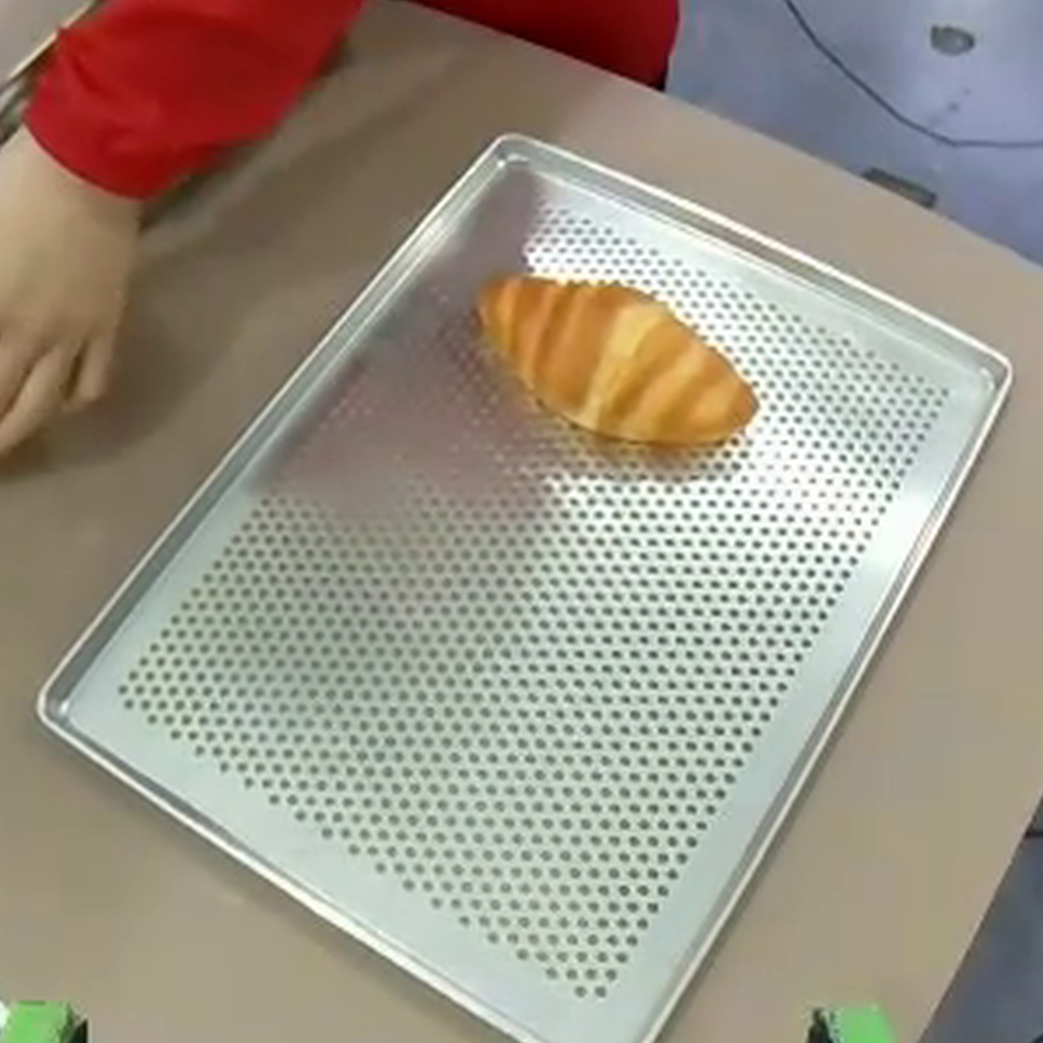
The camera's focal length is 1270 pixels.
Query: How far is the tray seen at x=495, y=673 from where the picture was taken? No need to be exact.
Result: 56 centimetres
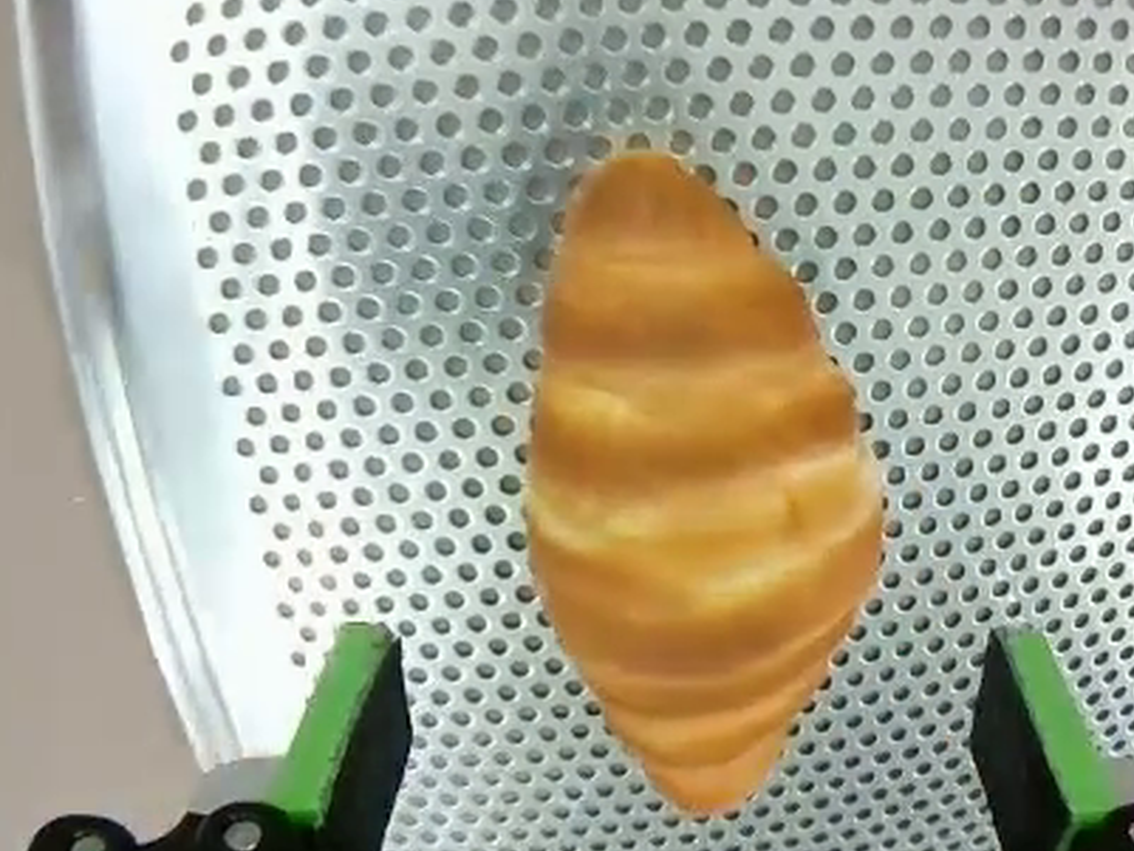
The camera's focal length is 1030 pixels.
Query: How far is the perforated silver metal baking tray seen at x=1019, y=83 from where the picture was taken? No need to be exact.
Result: 20 centimetres
